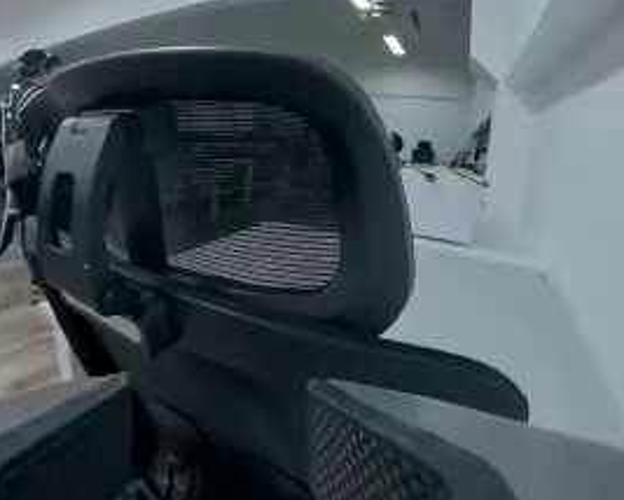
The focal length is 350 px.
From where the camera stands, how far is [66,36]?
286.2cm

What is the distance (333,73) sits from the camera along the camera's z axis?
191 millimetres

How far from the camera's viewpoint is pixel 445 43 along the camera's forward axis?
3.357 m

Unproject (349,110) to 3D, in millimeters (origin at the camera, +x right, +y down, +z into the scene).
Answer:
(24, -80, 199)

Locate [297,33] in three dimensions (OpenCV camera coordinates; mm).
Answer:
(-57, -2274, 3361)

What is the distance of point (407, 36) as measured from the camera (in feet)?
11.075

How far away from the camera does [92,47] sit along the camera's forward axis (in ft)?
10.074

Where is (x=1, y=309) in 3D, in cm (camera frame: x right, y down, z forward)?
(-189.6, 44.8, 167.1)

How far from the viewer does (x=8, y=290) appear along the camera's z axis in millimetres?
1880

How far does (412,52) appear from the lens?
11.470 ft

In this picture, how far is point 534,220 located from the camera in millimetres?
1386

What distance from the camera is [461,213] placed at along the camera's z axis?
1440mm
